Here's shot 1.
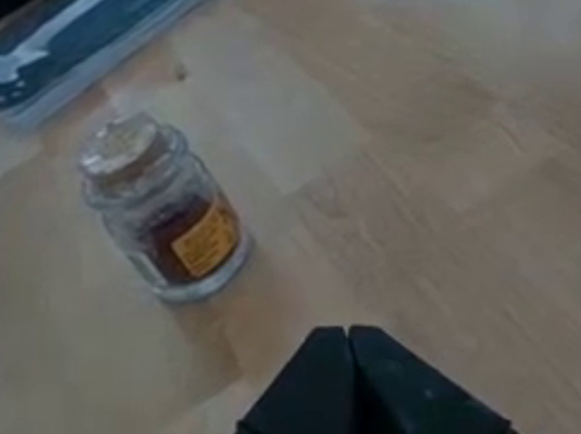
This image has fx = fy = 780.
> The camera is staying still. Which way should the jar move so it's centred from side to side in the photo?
right
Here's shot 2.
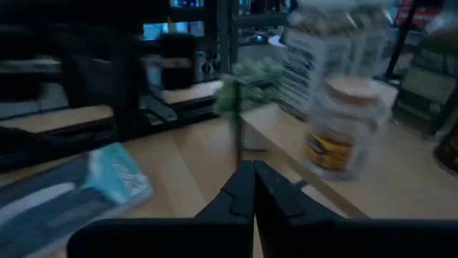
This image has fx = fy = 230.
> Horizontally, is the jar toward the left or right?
right
